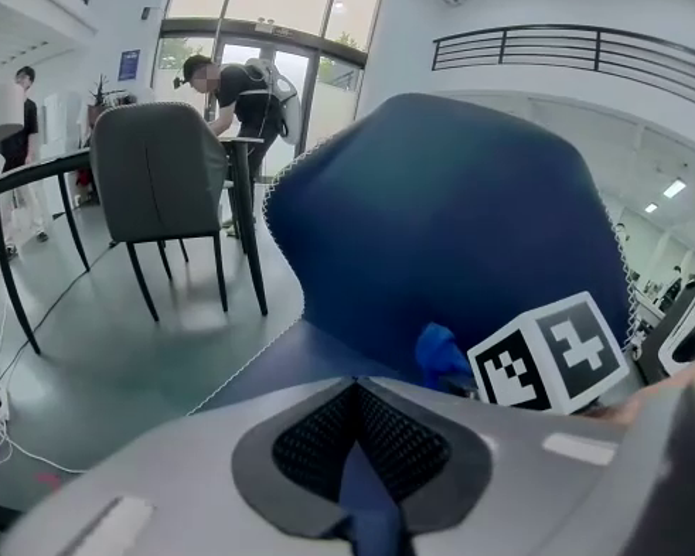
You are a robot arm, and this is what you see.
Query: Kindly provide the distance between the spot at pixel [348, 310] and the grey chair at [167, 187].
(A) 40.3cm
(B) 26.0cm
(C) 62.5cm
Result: (C) 62.5cm
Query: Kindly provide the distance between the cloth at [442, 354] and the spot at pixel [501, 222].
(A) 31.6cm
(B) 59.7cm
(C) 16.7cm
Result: (C) 16.7cm
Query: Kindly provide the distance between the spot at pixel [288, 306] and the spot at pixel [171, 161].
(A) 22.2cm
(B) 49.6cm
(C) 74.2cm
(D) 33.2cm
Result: (C) 74.2cm
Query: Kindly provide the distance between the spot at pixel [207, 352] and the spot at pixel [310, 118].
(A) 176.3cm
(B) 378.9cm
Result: (B) 378.9cm
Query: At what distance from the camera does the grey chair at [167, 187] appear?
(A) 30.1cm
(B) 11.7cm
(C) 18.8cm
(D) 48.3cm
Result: (D) 48.3cm
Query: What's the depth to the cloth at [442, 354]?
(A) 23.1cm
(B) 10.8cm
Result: (A) 23.1cm
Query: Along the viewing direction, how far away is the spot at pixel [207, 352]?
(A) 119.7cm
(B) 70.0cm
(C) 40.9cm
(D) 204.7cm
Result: (B) 70.0cm
